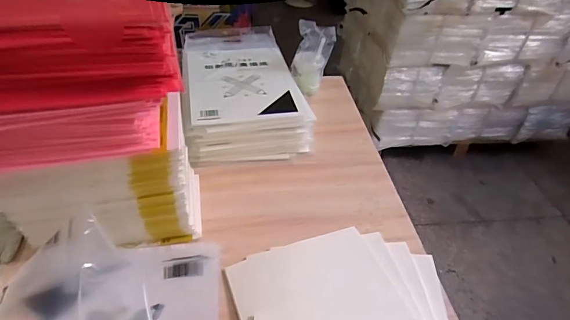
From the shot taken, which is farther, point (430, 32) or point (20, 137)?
point (430, 32)

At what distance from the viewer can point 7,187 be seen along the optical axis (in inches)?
24.85

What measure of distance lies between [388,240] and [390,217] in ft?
0.204

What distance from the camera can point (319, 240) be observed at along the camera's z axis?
2.645ft

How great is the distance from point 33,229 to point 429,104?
1821mm

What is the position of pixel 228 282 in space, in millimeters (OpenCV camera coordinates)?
(-108, 234, 741)

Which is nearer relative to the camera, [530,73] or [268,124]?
[268,124]

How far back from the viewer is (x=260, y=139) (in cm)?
101.4

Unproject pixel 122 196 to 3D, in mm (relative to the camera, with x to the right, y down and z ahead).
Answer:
(-292, 65, 700)

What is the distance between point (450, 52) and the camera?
1859mm

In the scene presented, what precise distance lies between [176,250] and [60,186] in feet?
0.807

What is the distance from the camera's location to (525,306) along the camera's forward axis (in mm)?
1531

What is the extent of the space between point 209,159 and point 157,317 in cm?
42.7

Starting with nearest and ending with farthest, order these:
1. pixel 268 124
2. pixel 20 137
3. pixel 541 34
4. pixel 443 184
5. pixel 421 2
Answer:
1. pixel 20 137
2. pixel 268 124
3. pixel 421 2
4. pixel 541 34
5. pixel 443 184

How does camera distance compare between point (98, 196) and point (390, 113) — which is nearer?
point (98, 196)

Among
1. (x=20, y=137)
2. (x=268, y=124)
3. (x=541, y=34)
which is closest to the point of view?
(x=20, y=137)

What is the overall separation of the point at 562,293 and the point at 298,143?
132.7 centimetres

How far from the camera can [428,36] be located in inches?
70.29

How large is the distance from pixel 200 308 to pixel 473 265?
1.422 metres

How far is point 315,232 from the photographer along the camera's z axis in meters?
0.874

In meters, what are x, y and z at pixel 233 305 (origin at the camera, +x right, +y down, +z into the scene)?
(-0.093, 0.265, 0.705)

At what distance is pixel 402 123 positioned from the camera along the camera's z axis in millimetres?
2066

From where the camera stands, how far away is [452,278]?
1.602 metres
